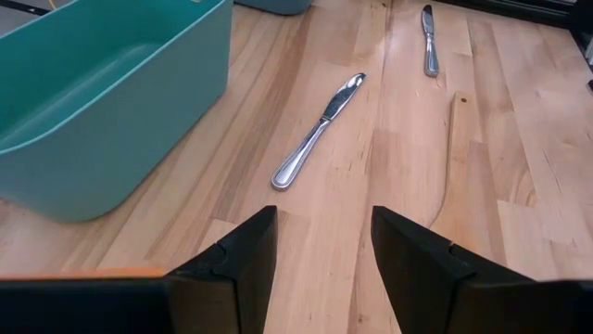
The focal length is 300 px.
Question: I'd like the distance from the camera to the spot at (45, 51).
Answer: approx. 12.0 in

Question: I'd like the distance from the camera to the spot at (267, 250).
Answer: approx. 3.4 in

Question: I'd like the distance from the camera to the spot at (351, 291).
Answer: approx. 9.6 in

